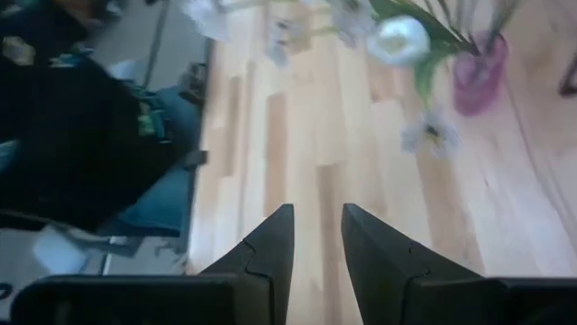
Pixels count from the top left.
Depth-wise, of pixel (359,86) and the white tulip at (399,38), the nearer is the white tulip at (399,38).
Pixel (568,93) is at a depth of 321 mm.
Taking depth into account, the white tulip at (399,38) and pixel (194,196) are 412 mm apart.
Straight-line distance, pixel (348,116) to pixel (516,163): 211 mm.
